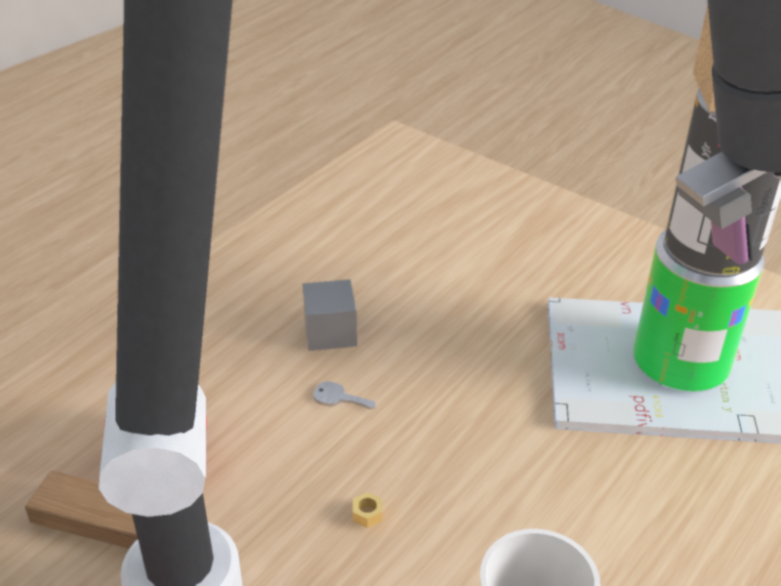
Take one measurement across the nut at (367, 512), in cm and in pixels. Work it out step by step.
True size ≈ 2.4 cm
Opposite edges: (367, 492), (367, 527)
Apparent size = 527 − 492 = 35 px
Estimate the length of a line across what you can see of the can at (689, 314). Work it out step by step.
True size ≈ 7.2 cm
Opposite edges: (643, 301), (742, 330)
Apparent size = √((742 − 643)² + (330 − 301)²) = 103 px
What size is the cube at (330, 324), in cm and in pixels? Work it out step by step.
True size ≈ 5.2 cm
Opposite edges: (327, 282), (333, 348)
Apparent size = √((333 − 327)² + (348 − 282)²) = 66 px
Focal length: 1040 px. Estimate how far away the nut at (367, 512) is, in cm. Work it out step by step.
Distance from the camera = focal length × true size ÷ apparent size = 1040 × 2.4 ÷ 35 = 71.3 cm
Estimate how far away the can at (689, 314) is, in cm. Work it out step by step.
Distance from the camera = focal length × true size ÷ apparent size = 1040 × 7.2 ÷ 103 = 72.7 cm
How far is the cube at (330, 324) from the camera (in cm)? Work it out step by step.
Distance from the camera = focal length × true size ÷ apparent size = 1040 × 5.2 ÷ 66 = 81.9 cm
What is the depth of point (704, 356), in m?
0.743
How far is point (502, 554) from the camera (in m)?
0.588
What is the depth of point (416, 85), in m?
2.993
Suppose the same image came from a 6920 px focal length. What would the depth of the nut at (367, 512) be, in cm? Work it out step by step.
Distance from the camera = focal length × true size ÷ apparent size = 6920 × 2.4 ÷ 35 = 474.5 cm
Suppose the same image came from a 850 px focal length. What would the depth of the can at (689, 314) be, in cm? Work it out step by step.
Distance from the camera = focal length × true size ÷ apparent size = 850 × 7.2 ÷ 103 = 59.4 cm
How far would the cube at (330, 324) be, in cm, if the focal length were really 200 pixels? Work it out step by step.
Distance from the camera = focal length × true size ÷ apparent size = 200 × 5.2 ÷ 66 = 15.8 cm
